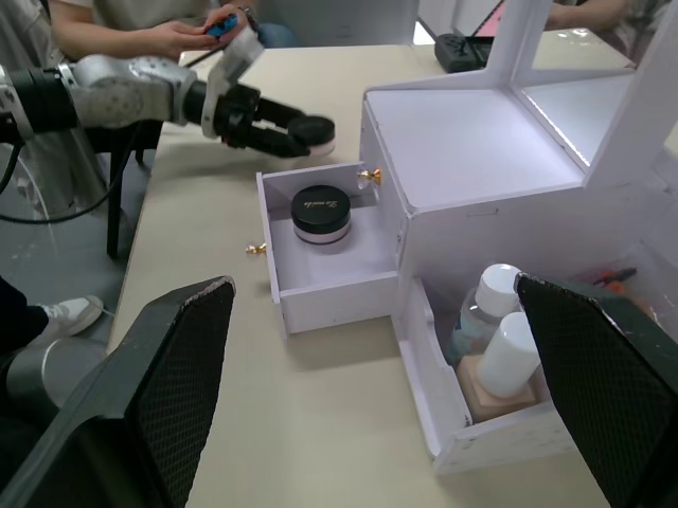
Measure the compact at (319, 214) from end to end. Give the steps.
Actual size ≈ 5.0 cm
Edge pixels: (291, 214), (350, 214)
Size in pixels = 350 - 291 = 59 px
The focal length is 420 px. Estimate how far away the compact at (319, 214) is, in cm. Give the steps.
Distance = focal length · actual size / size in pixels = 420 · 5.0 / 59 = 35.6 cm
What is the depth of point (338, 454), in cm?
26.8
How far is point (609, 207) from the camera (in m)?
0.270
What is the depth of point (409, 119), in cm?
32.4
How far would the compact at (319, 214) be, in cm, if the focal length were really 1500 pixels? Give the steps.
Distance = focal length · actual size / size in pixels = 1500 · 5.0 / 59 = 127.1 cm
